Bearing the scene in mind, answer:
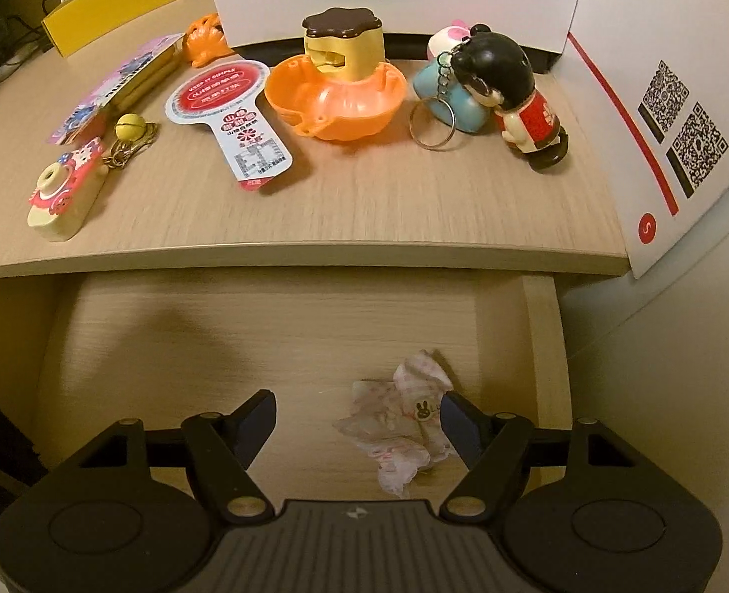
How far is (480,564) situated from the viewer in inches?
1.63

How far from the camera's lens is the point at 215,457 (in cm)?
7.0

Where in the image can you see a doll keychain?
(512,92)

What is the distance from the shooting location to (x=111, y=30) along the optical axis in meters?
0.321

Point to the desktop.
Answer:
(353, 212)

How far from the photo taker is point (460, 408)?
10.7 cm

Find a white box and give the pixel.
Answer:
[652, 122]

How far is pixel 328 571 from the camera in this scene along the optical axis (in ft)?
0.135

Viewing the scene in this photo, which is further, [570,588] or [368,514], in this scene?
[368,514]

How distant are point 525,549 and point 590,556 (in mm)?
11

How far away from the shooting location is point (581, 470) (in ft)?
0.199

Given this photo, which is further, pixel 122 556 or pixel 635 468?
pixel 635 468

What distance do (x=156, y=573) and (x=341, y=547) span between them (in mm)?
27

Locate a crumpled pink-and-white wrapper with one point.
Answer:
(402, 422)

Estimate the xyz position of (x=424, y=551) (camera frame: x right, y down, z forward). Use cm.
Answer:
(0.9, 3.7, 4.5)

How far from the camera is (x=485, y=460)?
0.231ft

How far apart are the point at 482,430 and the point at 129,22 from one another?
0.575 meters

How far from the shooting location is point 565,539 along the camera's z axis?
4.3 centimetres

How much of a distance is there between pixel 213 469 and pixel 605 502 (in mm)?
76

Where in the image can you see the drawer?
[542,322]

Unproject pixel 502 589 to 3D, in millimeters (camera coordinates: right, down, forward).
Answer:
(19, 38, 36)

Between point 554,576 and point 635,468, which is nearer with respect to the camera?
point 554,576

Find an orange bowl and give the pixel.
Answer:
(338, 102)
